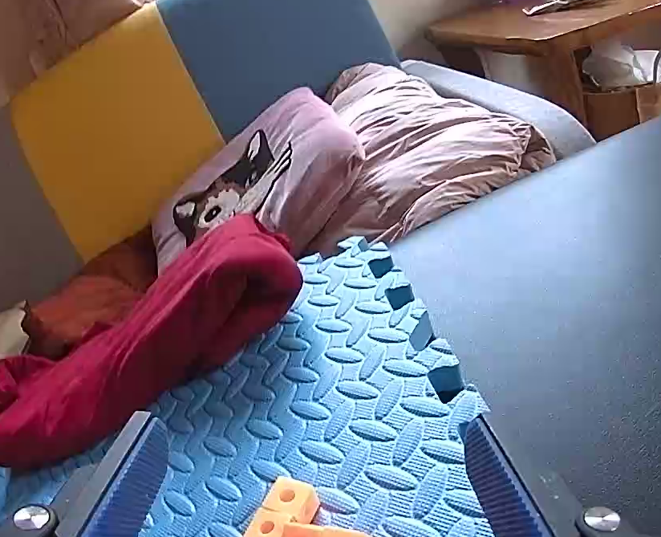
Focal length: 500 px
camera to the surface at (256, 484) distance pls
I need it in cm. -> 26.1 cm
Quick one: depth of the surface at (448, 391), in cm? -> 26.7 cm
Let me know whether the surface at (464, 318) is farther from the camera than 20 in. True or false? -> false
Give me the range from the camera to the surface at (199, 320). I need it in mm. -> 333 mm
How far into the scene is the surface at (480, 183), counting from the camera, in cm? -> 48.1 cm
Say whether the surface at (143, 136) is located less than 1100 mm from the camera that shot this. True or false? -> true
